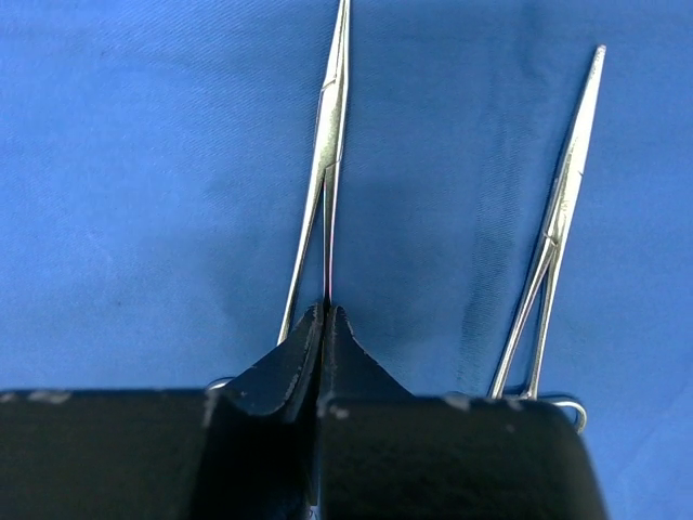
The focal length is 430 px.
Distance from the spot at pixel (406, 144) to the spot at pixel (416, 67)? (in mm) Just the number.
=> 21
How far does the camera sit from the spot at pixel (553, 52)? (in mm) Just the number.
=> 118
Can you tell me whether the spot at pixel (600, 459) or the spot at pixel (406, 144) is closer to the camera?
=> spot at pixel (406, 144)
Can you tell how far the spot at pixel (27, 296) is from the camera? (in mm) Just the number.
=> 140
